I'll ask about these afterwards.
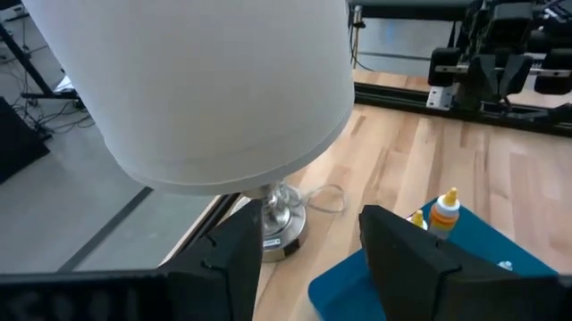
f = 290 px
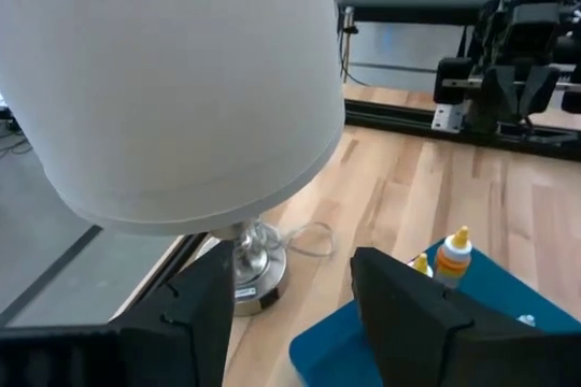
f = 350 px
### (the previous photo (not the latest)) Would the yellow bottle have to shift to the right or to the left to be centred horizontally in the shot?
Left

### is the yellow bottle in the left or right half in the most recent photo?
Right

